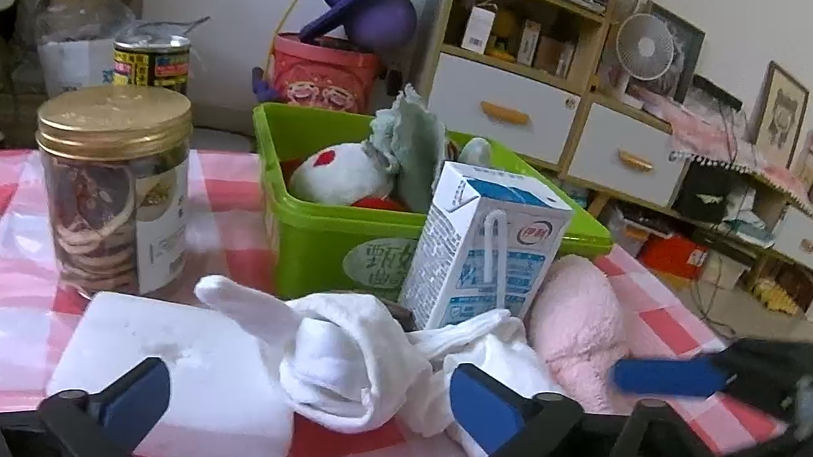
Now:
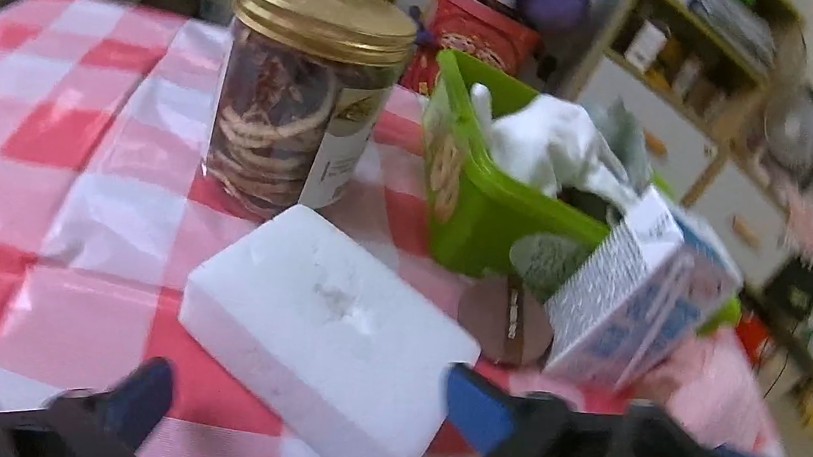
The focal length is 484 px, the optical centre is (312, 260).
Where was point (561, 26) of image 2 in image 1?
[394, 40]
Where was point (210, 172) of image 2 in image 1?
[66, 284]
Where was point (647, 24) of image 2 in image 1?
[474, 9]
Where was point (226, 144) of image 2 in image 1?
[68, 256]
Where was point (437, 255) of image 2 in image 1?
[282, 293]
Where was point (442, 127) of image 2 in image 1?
[264, 179]
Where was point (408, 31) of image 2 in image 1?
[181, 111]
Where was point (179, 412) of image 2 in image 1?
out of view
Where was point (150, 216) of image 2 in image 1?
[25, 334]
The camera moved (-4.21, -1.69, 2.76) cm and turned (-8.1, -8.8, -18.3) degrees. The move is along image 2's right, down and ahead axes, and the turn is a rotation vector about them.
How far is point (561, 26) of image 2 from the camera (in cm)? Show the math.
Match in image 1: (394, 40)
Lens distortion: too large to triangulate
Estimated depth ~ 84.4 cm
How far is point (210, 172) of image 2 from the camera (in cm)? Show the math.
Match in image 1: (66, 284)
Lens distortion: too large to triangulate
Estimated depth ~ 24.0 cm
